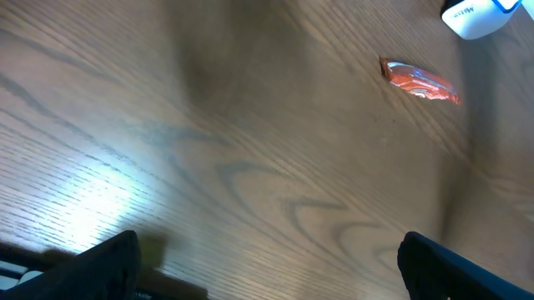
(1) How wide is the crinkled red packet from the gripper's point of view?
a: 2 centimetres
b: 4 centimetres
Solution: b
